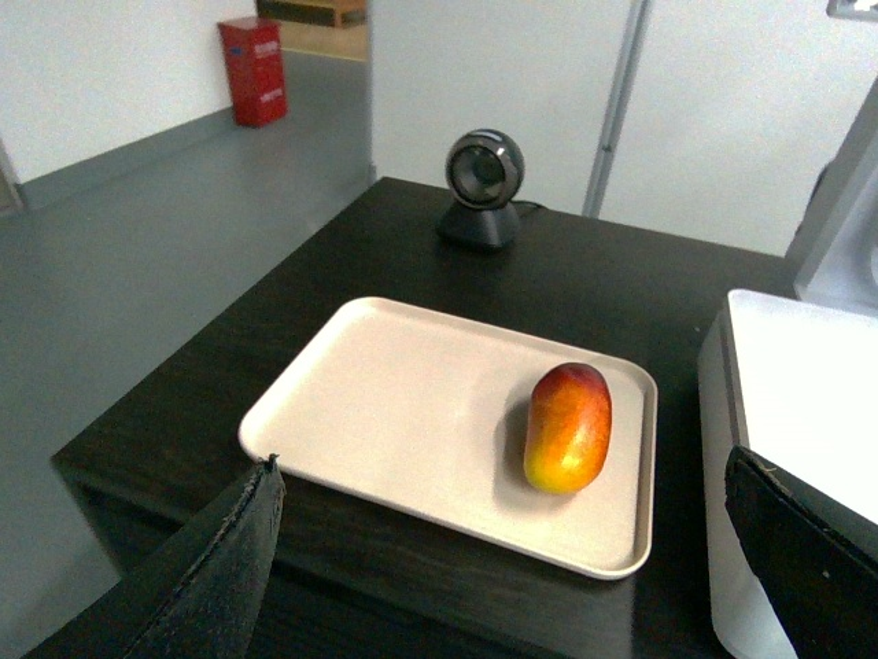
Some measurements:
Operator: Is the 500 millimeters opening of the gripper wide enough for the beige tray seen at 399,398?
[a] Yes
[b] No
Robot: a
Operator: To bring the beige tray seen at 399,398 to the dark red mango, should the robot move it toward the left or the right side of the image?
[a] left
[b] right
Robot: b
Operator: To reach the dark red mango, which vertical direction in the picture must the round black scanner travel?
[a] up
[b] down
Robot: b
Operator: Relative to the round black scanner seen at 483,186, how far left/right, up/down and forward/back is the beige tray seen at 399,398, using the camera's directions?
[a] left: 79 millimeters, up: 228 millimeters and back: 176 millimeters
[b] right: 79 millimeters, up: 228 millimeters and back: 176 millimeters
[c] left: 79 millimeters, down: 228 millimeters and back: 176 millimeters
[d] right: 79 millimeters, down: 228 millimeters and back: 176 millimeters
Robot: c
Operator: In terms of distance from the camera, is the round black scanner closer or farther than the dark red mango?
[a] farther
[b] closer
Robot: a
